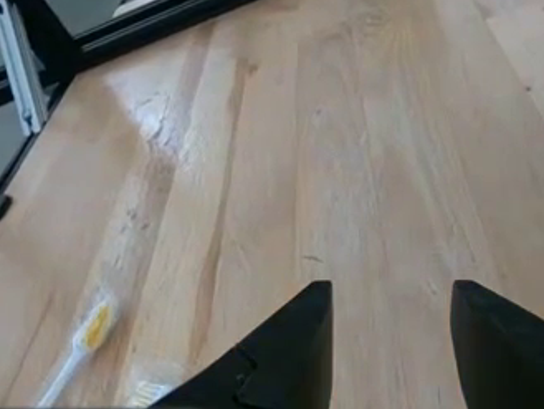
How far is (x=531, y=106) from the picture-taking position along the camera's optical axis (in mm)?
273

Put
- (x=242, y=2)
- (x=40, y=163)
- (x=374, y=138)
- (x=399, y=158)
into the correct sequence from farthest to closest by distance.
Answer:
(x=242, y=2) > (x=40, y=163) > (x=374, y=138) > (x=399, y=158)

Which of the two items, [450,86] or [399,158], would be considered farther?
[450,86]

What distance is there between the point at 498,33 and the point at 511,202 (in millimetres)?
153

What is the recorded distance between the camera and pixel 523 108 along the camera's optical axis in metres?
0.275

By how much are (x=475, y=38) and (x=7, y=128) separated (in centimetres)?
54.2

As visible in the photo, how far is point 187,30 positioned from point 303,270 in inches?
15.78

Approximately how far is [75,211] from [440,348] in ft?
0.986

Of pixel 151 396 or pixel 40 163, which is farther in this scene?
pixel 40 163

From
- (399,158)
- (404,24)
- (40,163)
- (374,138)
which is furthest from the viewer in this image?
(40,163)

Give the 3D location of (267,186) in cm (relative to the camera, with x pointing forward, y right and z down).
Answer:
(32.9, -0.2, -1.1)

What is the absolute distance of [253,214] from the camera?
1.034 feet

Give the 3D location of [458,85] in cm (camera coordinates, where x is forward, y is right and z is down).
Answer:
(31.5, 11.4, -7.3)

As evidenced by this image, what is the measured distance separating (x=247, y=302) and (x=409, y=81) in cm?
17.8

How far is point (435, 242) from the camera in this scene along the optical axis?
24.0cm

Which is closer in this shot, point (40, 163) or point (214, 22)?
point (40, 163)

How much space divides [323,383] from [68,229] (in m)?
0.344

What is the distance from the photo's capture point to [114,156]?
0.448 metres

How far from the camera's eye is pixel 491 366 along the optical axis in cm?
8.0

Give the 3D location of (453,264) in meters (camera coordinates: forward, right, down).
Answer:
(0.227, 0.080, 0.026)

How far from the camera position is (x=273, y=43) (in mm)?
471

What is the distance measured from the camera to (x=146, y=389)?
24.4cm

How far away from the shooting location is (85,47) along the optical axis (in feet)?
2.061
